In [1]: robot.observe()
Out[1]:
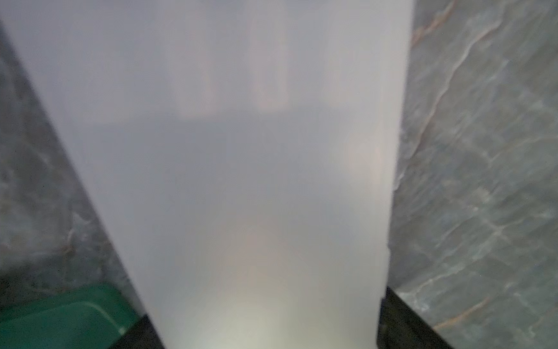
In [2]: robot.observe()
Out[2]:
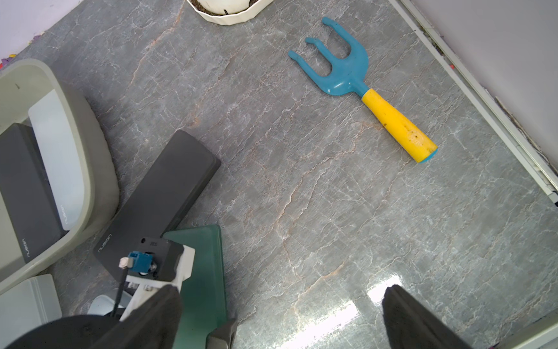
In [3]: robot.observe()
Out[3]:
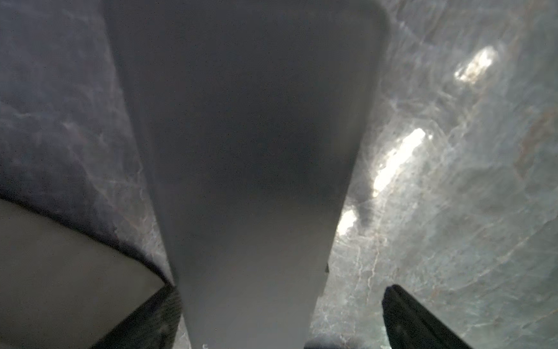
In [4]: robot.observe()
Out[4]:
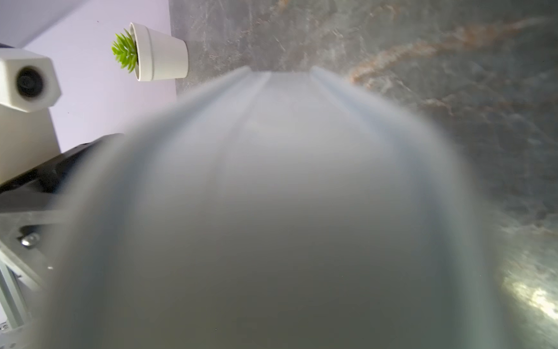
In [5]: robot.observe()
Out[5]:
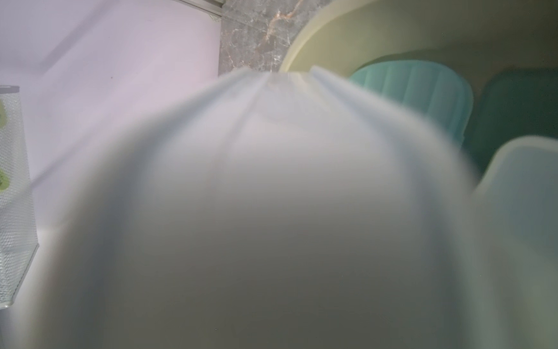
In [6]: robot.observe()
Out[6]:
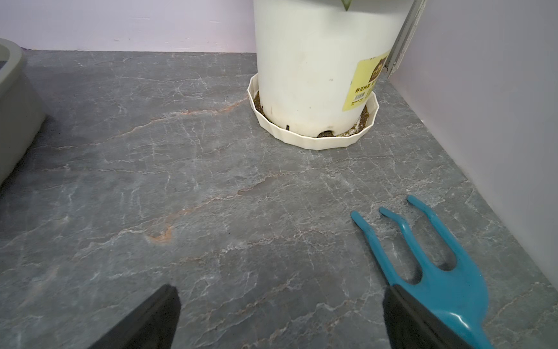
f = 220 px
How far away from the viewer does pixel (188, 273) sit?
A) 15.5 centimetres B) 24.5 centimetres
A)
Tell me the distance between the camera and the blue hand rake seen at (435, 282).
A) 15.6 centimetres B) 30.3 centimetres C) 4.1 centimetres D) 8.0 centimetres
A)
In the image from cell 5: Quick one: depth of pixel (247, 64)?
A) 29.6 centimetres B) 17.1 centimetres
A)
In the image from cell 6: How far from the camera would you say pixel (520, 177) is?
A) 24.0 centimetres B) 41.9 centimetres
A)
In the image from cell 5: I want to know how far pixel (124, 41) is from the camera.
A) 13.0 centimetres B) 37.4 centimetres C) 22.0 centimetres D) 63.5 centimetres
B)
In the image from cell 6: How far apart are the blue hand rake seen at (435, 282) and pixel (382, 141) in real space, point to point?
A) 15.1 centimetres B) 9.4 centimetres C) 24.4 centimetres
A)
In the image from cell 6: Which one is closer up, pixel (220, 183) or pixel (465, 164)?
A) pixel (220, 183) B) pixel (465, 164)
A)
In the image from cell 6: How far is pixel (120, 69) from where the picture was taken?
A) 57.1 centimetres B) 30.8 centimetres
B)
